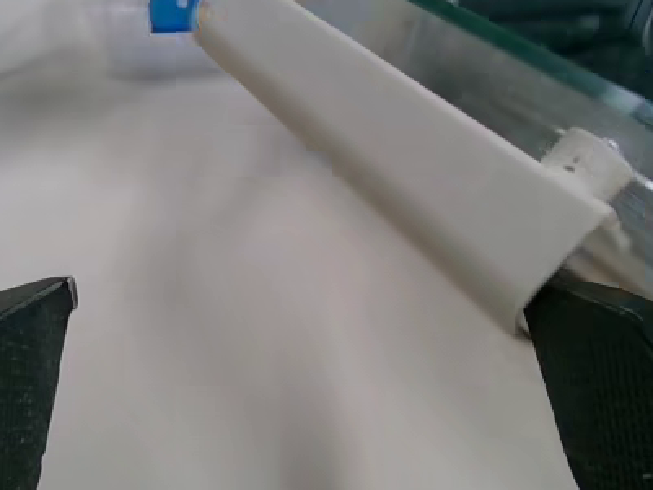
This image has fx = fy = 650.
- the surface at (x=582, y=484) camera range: 3.3 inches.
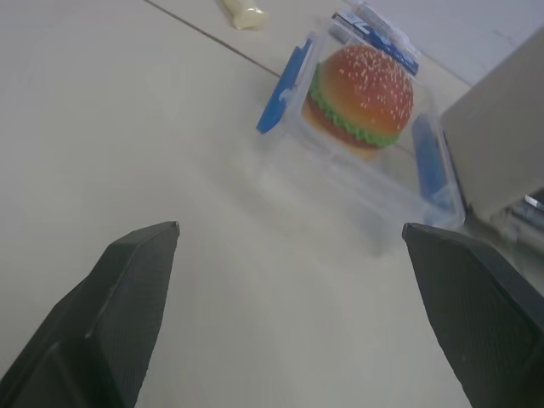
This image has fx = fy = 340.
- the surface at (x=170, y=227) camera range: 3.7 inches.
